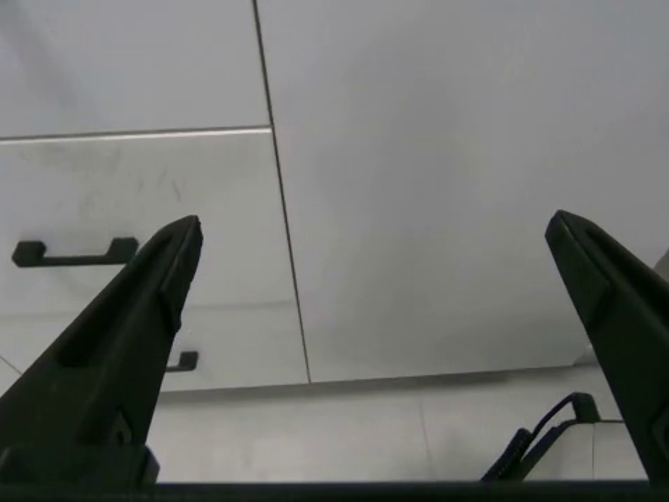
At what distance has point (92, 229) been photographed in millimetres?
400

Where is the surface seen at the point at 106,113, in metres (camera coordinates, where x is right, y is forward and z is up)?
(-0.159, 0.323, 0.095)

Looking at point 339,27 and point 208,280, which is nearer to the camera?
point 339,27

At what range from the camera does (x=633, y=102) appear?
0.337 m

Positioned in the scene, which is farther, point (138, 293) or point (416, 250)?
point (416, 250)

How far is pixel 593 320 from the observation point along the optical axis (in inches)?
4.19

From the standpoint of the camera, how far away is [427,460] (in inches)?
26.46

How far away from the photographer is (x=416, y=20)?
286 mm

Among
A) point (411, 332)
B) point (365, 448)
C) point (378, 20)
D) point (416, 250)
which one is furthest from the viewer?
point (365, 448)

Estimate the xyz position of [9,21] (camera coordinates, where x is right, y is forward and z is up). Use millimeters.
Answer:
(-194, 279, 137)

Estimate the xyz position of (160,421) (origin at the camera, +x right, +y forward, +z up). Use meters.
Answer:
(-0.269, 0.709, -0.265)

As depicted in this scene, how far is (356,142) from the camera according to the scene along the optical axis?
1.152ft

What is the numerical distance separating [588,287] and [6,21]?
0.341m

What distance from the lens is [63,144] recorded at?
0.338 metres

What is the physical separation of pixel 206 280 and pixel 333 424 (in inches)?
14.24

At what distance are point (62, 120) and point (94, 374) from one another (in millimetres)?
310

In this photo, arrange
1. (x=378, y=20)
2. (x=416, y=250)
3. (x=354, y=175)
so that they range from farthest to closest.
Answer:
(x=416, y=250) > (x=354, y=175) > (x=378, y=20)

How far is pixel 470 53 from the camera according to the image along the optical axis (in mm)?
304

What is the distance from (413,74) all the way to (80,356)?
28.5 centimetres

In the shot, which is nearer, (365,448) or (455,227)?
(455,227)

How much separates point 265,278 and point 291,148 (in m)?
0.157

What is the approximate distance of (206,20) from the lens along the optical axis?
28.1 centimetres

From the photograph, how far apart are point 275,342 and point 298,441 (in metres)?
0.225
